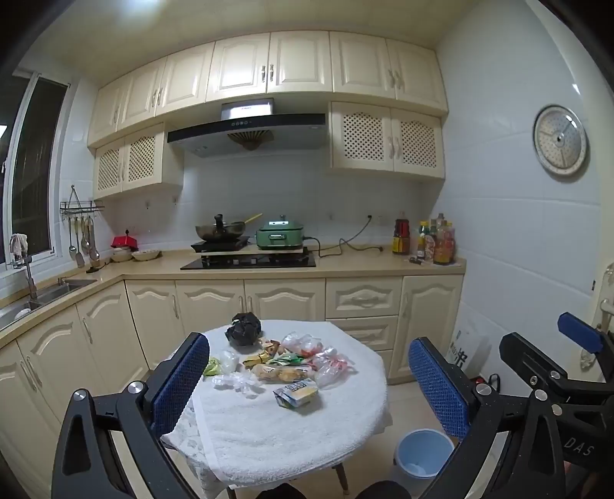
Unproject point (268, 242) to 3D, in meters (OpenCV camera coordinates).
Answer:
(-0.215, -0.121, 1.377)

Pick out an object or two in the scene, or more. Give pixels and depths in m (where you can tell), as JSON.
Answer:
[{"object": "white towel", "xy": [269, 434], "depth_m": 0.398}, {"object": "round table", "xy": [292, 430], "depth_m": 0.409}, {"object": "crumpled black bag", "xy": [244, 329], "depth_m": 0.739}, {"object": "pale blue bin", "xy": [422, 457]}, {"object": "bread packet", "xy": [282, 372], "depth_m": 0.587}, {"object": "small yellow-and-white carton", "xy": [296, 395], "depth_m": 0.483}]

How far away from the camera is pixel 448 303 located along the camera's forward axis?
132.8 centimetres

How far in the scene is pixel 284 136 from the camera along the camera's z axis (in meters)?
1.362

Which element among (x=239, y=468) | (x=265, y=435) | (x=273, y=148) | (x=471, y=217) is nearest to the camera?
(x=239, y=468)

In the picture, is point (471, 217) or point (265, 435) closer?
point (265, 435)

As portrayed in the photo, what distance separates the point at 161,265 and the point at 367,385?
4.772 feet

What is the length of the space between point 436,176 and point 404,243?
54.2 centimetres

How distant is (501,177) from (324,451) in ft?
4.471

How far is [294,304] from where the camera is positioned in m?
1.288

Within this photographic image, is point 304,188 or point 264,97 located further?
point 304,188

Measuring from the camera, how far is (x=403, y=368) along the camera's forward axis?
143.1 centimetres

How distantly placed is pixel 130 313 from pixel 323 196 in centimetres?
161.7

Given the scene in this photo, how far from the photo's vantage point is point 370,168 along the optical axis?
4.768 feet

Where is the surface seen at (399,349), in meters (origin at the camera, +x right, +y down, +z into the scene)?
(0.576, 0.528, 1.388)

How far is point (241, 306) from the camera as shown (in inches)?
50.38

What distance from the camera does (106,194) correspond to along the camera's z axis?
1.367 metres

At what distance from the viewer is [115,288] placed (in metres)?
1.178
